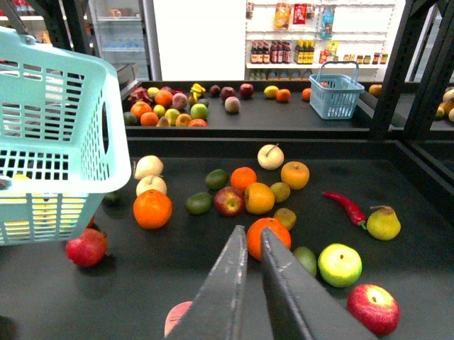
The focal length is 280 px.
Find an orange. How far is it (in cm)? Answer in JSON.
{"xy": [152, 208], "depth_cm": 67.8}
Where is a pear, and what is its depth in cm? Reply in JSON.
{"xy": [384, 224], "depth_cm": 66.3}
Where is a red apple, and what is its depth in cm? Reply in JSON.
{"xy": [229, 198], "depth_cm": 73.2}
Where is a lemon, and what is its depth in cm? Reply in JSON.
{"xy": [270, 92], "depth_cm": 166.3}
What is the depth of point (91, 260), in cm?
58.7
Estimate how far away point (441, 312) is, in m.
0.522
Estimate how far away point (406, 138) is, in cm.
104.9
